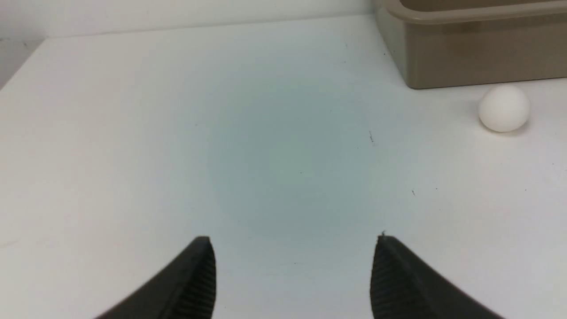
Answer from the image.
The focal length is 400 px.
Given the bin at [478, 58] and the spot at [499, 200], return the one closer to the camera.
the spot at [499, 200]

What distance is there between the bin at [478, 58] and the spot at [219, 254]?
0.300 m

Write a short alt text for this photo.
A gripper points towards a white surface with a small white ball next to a grey-brown container.

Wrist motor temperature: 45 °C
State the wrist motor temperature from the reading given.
The wrist motor temperature is 45 °C.

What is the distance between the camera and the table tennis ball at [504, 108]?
0.330 m

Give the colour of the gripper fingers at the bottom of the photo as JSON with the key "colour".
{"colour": "black"}

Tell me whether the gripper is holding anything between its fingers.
No, it's empty.

